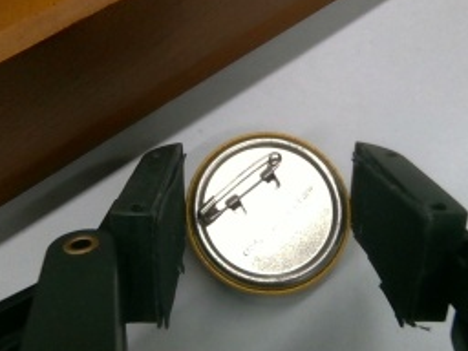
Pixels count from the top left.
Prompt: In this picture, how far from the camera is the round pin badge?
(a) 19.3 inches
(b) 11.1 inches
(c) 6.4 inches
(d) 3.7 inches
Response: d

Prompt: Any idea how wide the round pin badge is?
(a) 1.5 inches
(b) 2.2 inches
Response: a

